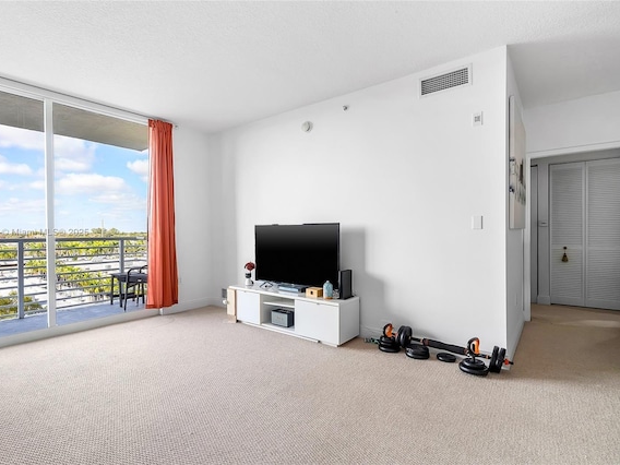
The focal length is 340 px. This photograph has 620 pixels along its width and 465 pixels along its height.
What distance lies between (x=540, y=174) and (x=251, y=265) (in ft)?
14.7

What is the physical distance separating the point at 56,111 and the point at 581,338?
20.2ft

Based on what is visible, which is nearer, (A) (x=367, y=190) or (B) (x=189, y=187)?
(A) (x=367, y=190)

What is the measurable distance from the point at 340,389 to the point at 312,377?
0.28m

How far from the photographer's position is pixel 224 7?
86.4 inches

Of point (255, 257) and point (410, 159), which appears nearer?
point (410, 159)

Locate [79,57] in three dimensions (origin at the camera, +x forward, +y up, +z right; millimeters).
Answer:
(2758, 1476, -1948)

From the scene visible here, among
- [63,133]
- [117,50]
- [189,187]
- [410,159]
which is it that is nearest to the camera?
[117,50]

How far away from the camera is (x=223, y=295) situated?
5044mm

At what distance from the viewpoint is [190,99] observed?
149 inches

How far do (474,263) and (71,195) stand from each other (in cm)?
440

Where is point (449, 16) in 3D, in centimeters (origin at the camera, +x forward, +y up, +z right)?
(237, 150, 96)

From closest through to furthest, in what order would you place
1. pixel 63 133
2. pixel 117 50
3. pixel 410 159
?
1. pixel 117 50
2. pixel 410 159
3. pixel 63 133

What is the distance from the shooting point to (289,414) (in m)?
2.02

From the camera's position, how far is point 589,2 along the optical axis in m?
2.24

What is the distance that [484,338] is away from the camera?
9.54ft

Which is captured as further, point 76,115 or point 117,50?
point 76,115

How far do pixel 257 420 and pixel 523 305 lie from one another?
11.9ft

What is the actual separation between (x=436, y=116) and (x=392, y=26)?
0.97 meters

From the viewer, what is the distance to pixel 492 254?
2.87 metres

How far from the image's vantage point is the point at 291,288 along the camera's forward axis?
3856mm

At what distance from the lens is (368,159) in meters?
3.54

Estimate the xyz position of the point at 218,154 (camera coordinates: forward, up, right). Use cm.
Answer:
(507, 119, -140)
